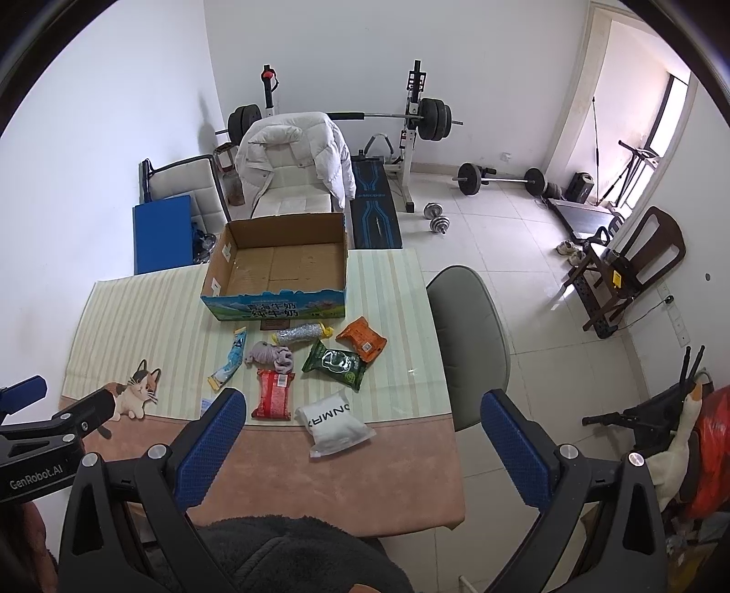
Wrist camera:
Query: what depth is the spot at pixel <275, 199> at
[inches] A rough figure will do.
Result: 54
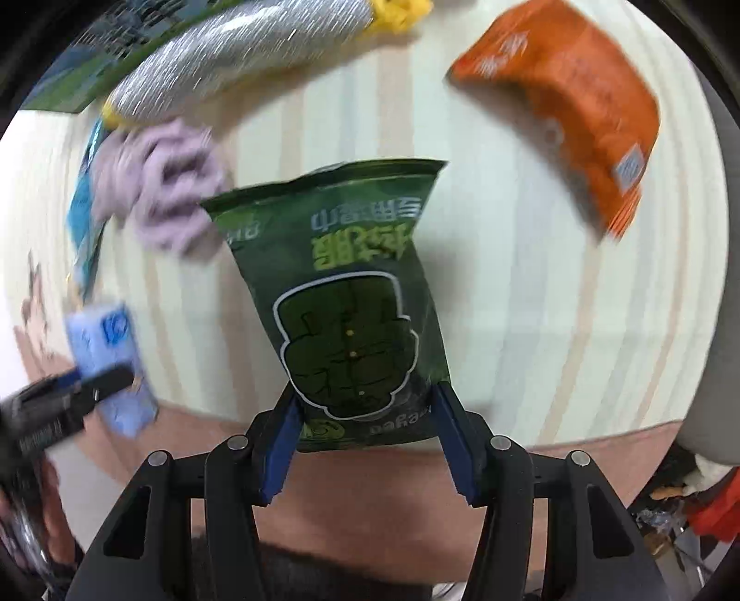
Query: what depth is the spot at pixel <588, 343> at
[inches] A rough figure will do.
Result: 5
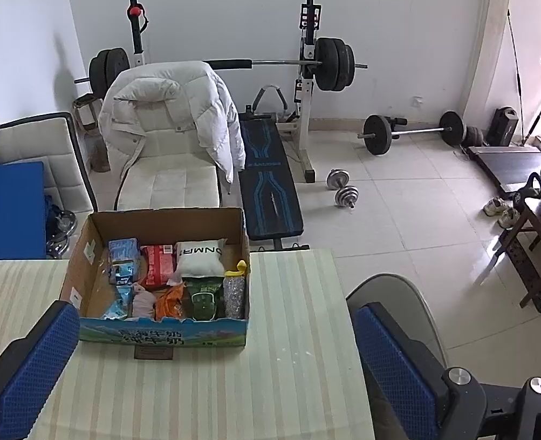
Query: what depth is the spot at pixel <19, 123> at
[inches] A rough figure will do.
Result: 36
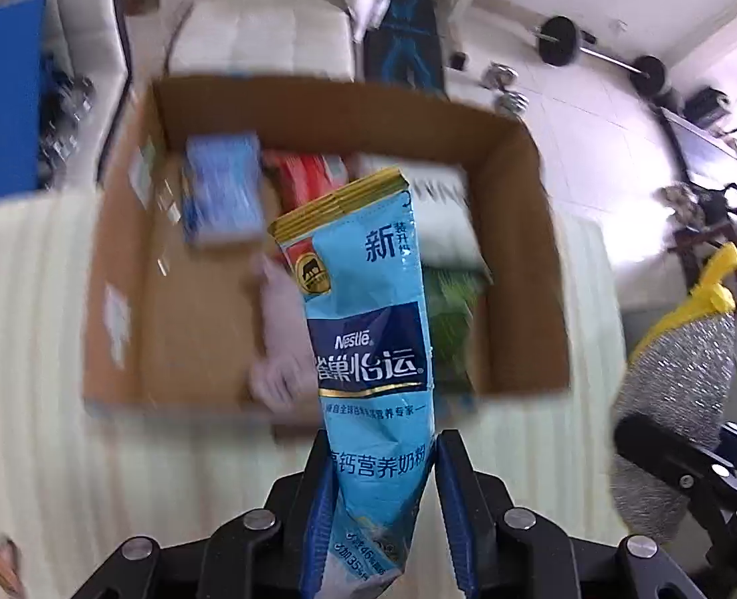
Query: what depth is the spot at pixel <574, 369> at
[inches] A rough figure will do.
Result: 16
